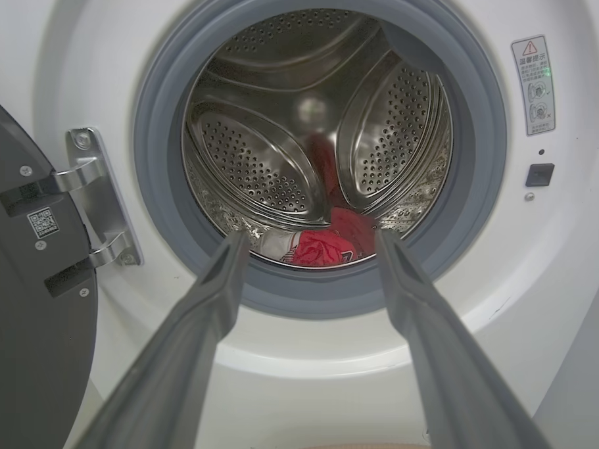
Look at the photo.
What's the distance from my viewpoint to the spot at pixel (4, 108)? Tell me briefly.
Answer:
Roughly 0.26 m from the viewpoint.
Tell me if the spot at pixel (220, 403) is beyond 0.3 m from the camera. Write 1 for yes and 0 for no.
Answer:
1
Give me the range from the camera to the spot at pixel (31, 423). Answer in a sentence.
Answer:
Its depth is about 0.28 m.
